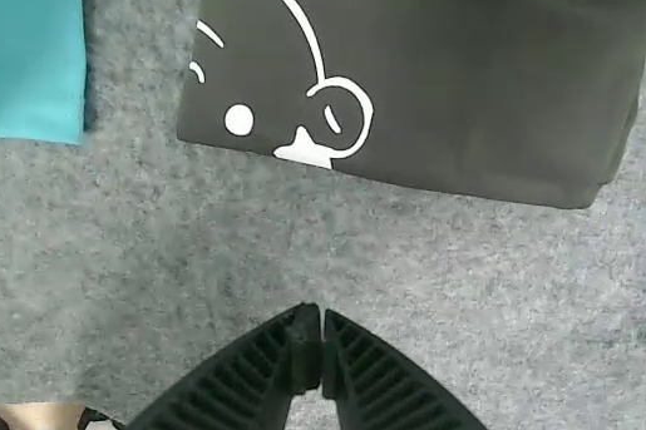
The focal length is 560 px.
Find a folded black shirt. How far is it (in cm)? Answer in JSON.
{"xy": [447, 55], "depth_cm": 20.0}
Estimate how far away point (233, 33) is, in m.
0.192
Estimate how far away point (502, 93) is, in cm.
20.0
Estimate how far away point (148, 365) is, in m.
0.252
